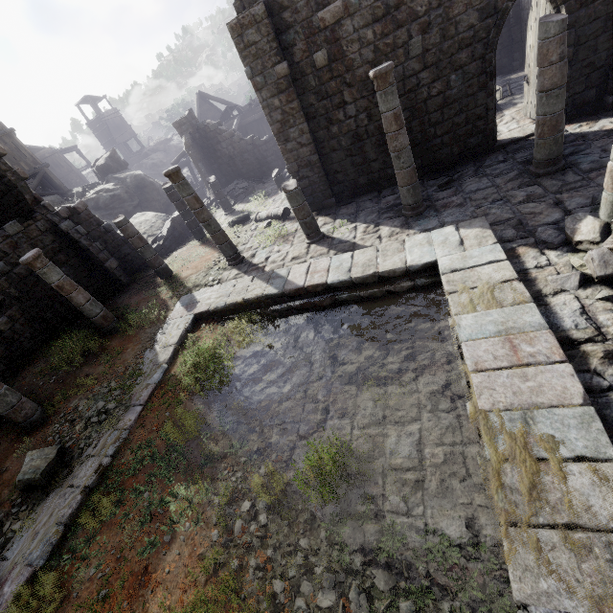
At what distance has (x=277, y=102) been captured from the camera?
1044 centimetres

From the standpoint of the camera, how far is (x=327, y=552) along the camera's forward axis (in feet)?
13.9

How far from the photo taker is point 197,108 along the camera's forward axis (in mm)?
28484

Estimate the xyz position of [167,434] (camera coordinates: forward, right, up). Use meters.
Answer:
(6.99, -3.18, -2.92)

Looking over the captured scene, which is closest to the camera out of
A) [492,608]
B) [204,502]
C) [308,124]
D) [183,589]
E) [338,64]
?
[492,608]

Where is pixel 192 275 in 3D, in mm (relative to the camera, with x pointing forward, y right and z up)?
(12773, -4730, 1297)

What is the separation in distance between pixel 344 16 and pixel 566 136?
748 cm

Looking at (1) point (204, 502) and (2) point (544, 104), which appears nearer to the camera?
(1) point (204, 502)

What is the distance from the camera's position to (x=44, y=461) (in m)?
6.84

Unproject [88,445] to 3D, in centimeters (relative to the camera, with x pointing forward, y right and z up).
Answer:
(733, -521, -333)

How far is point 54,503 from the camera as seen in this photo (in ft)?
21.0

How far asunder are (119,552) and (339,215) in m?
11.1

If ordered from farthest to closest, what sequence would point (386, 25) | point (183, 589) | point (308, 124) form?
point (308, 124), point (386, 25), point (183, 589)

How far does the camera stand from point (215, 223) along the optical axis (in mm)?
11297

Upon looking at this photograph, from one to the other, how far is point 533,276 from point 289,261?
271 inches

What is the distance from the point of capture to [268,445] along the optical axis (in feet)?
19.3

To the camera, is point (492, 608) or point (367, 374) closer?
point (492, 608)

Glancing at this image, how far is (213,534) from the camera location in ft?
16.2

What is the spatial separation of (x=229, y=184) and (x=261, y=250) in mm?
13503

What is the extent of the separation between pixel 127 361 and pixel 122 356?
1.45 ft

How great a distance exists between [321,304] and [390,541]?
553 centimetres

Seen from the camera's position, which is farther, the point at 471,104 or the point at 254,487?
the point at 471,104

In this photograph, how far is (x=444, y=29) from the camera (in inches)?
348
